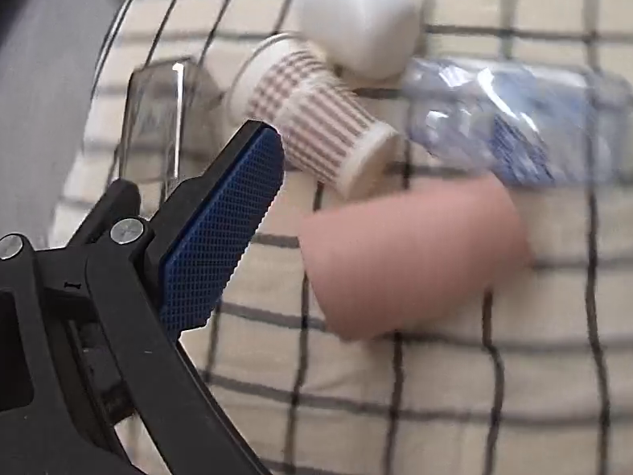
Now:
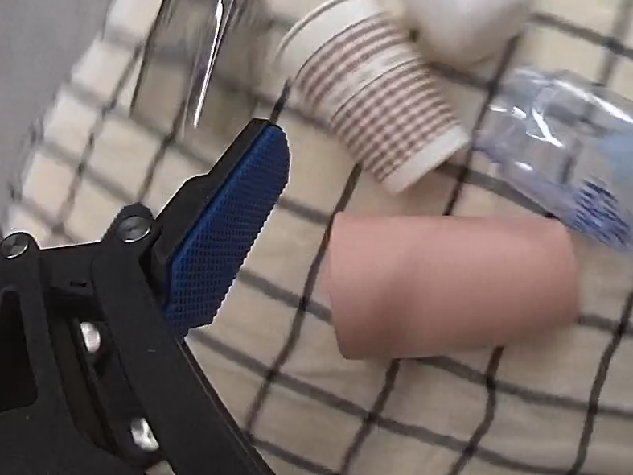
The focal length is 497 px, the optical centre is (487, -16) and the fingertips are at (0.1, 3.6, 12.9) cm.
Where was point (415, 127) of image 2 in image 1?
[349, 130]
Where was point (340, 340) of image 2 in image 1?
[337, 331]
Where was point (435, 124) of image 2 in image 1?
[365, 124]
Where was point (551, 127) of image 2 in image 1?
[467, 105]
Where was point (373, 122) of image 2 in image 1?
[313, 133]
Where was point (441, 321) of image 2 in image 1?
[417, 286]
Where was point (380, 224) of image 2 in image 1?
[336, 211]
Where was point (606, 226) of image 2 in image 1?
[536, 170]
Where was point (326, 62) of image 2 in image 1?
[264, 96]
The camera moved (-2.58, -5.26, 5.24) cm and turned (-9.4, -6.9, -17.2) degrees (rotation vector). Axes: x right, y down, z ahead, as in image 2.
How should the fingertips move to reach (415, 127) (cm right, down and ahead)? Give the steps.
Match in image 1: (349, 130)
Lens distortion: small
Without the rotation = (349, 130) rotated by (9.4, 6.9, 17.2) degrees = (391, 7)
Disparity in y = 7 - 127 = -120 px
Pixels from centre = 7 - (-16) = 23 px
Depth = (focal length × move down - pixels from centre × move ahead) / disparity = (497 × (-5.26) - 23 × 5.24) / (-120) = (-2614.22 - 120.52) / (-120) = -2734.74 / (-120) = 22.8 cm
Right of the camera ≈ -3.4 cm
Down from the camera ≈ 6.8 cm
From the fingertips = (right, down, depth) - fingertips = (-3.4, 6.8, 22.8) - (0.1, 3.6, 12.9) = (-3.5, 3.2, 9.9) cm
If I closed now, would that point be between the fingertips? no
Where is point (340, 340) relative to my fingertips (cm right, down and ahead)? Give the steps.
Match in image 1: (337, 331)
Lens distortion: too large to triangulate
Estimated depth ≈ 16.0 cm
Right of the camera ≈ -6.1 cm
Down from the camera ≈ 14.7 cm
From the fingertips = (right, down, depth) - fingertips = (-6.1, 14.7, 16.0) - (0.1, 3.6, 12.9) = (-6.2, 11.1, 3.1) cm
If I closed now, would that point be between the fingertips? no
